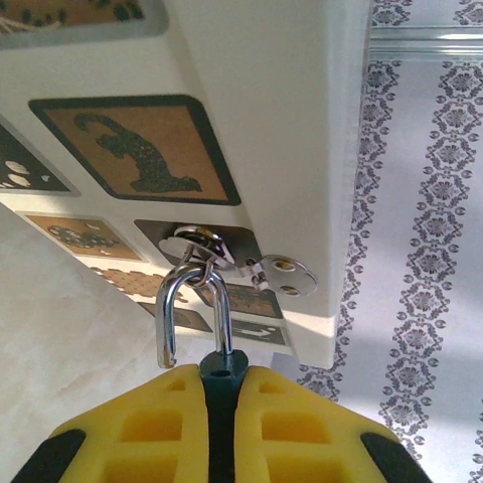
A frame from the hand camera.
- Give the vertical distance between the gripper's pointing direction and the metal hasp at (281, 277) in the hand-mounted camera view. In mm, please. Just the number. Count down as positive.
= -27
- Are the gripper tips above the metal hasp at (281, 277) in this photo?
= no
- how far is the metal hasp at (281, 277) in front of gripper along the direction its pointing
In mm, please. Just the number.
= 6
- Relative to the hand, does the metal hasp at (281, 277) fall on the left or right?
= right
